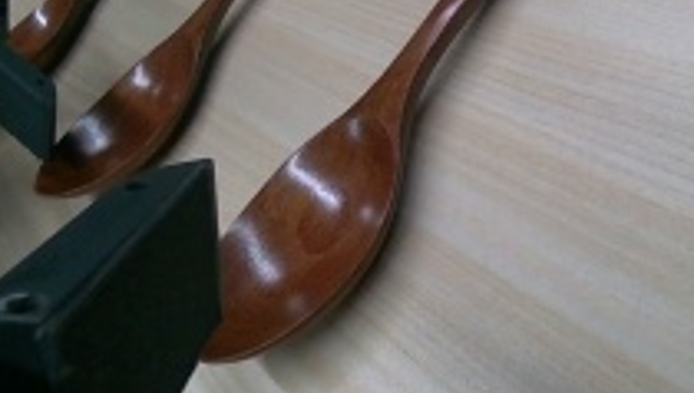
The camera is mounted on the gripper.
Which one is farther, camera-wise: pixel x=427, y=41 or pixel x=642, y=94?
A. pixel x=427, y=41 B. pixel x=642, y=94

A

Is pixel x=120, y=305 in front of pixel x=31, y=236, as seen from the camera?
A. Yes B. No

A

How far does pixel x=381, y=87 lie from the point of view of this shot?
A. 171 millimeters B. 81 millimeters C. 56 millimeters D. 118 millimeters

A

